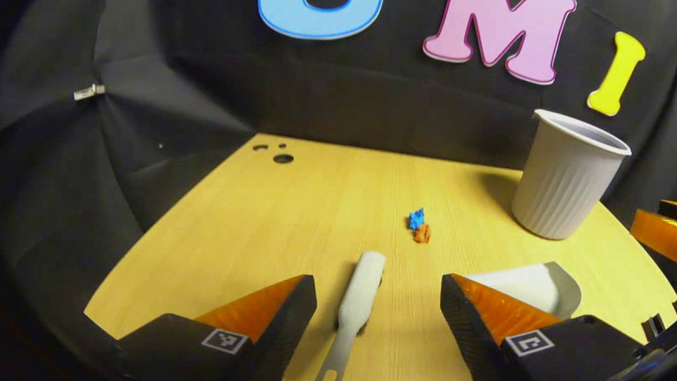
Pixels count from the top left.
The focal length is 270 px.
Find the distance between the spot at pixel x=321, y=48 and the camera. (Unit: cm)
49.9 centimetres.

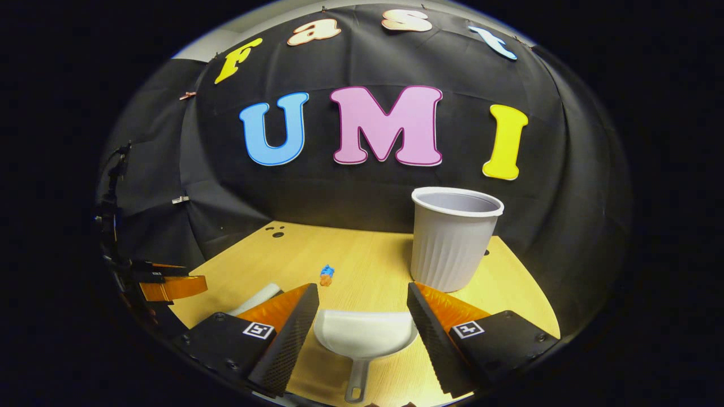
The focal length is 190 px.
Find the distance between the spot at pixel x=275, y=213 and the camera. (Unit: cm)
75.9 centimetres.

